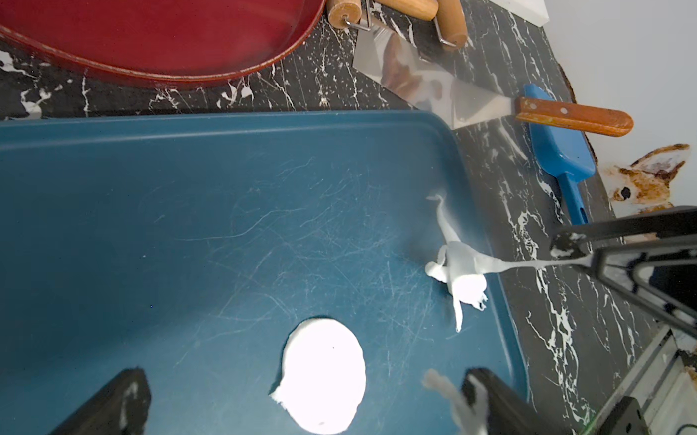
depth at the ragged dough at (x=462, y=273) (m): 0.292
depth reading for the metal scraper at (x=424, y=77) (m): 0.357
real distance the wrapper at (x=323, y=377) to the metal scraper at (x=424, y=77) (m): 0.288
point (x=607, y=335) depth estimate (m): 0.458
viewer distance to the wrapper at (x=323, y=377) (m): 0.214
